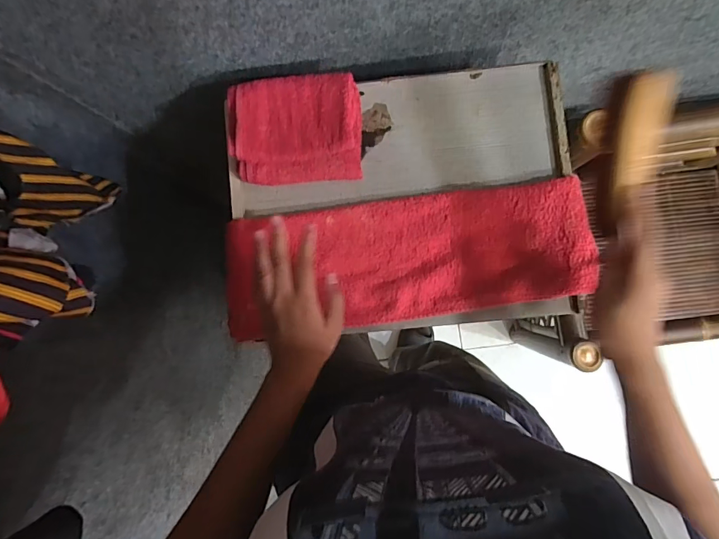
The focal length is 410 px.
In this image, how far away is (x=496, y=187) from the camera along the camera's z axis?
1.517 feet

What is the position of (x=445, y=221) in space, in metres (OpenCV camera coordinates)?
(0.099, -0.056, 0.466)

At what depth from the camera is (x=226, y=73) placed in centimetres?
50.5

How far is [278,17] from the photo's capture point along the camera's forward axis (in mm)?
417

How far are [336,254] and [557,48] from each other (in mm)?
403

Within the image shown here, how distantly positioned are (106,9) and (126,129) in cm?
25.1

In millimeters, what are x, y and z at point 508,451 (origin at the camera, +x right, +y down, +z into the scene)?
(100, 120, 272)

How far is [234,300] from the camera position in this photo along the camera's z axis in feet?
1.616

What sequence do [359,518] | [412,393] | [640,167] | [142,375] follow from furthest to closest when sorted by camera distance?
[142,375] > [412,393] > [640,167] > [359,518]

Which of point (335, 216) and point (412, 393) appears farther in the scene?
point (335, 216)

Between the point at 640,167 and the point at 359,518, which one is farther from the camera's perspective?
the point at 640,167

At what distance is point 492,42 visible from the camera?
50.3 centimetres

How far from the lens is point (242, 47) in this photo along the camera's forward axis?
1.505 feet

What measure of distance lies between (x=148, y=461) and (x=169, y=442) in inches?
2.34

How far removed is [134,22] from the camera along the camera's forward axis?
15.81 inches

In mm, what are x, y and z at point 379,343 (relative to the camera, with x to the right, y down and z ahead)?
(70, 242, 1360)

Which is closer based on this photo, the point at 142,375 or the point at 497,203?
the point at 497,203

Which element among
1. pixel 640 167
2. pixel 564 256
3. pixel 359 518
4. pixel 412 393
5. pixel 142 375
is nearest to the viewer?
pixel 359 518

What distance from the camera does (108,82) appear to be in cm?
49.7

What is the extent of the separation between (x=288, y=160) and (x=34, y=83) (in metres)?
0.298

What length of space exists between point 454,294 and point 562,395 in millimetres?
955

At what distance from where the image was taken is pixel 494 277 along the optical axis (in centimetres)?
45.9

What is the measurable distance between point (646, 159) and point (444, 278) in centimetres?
22.1
